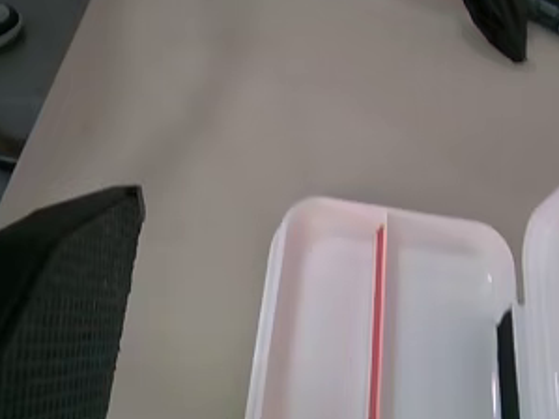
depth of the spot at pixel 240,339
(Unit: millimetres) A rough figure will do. Roughly 267 mm from the viewpoint.
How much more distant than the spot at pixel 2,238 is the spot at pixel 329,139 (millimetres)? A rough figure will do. The spot at pixel 329,139 is farther by 235 mm.
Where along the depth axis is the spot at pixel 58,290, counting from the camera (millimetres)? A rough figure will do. 76 mm or so.
